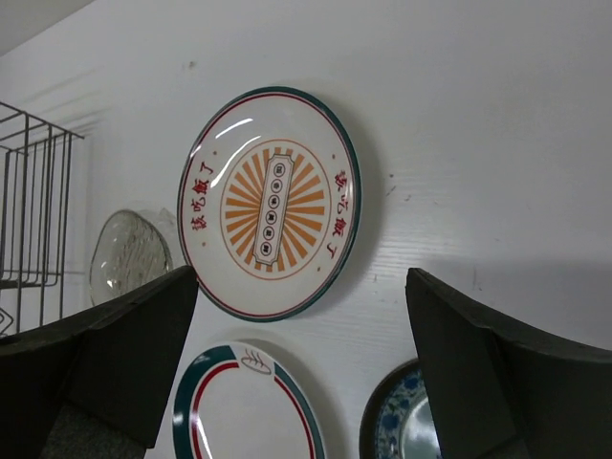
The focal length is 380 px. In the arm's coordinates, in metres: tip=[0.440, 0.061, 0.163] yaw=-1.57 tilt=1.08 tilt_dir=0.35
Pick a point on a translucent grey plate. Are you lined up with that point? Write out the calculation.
Translucent grey plate: at (132, 255)
Where the gripper would land if lowered vertically: (414, 272)
Gap right in the image ≈ -0.336 m
Gap up in the image ≈ 0.016 m
Image right, in the arm's axes = (cos(yaw), sin(yaw)) = (cos(-1.57), sin(-1.57)) = (0.001, -1.000)
Image up, in the arm's axes = (-sin(yaw), cos(yaw)) = (1.000, 0.001)
Move = gap right * image right + gap up * image up = -0.336 * (0.001, -1.000) + 0.016 * (1.000, 0.001) = (0.016, 0.336) m
New position = tip + move = (0.440, 0.061) + (0.016, 0.336) = (0.456, 0.397) m
Length of the move = sqrt(0.016^2 + 0.336^2) = 0.336 m
Lined up (within 0.02 m)? 0.336 >= 0.02, so no
